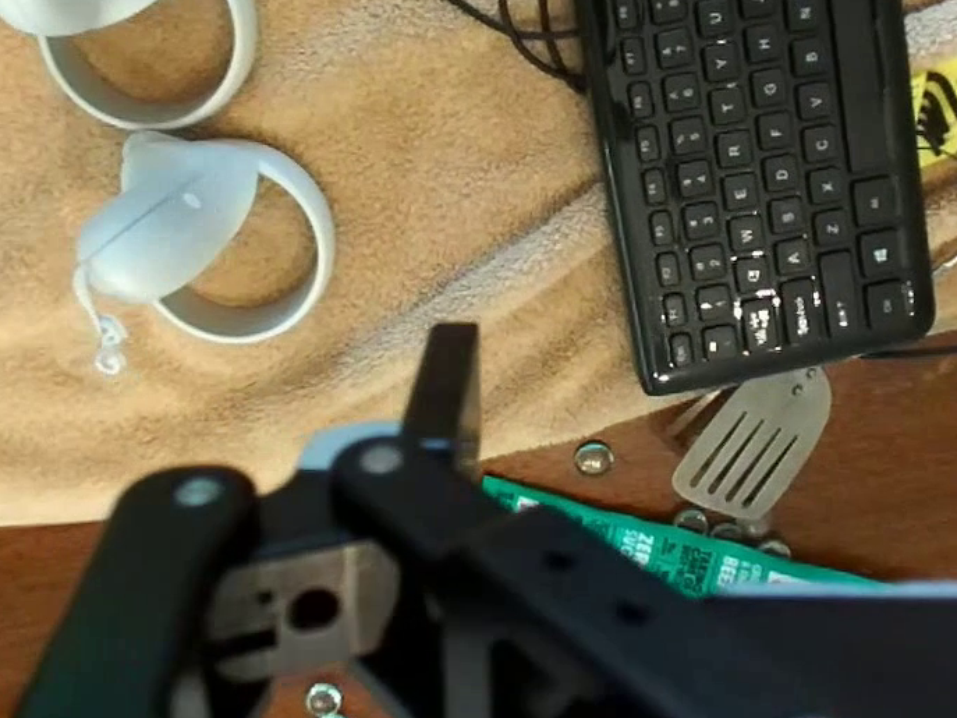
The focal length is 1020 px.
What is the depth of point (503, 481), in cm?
52.4
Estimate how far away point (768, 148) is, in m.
0.44
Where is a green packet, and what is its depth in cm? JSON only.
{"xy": [673, 548], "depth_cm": 52.5}
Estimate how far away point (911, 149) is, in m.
0.45
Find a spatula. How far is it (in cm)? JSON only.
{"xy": [758, 445], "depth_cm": 52.2}
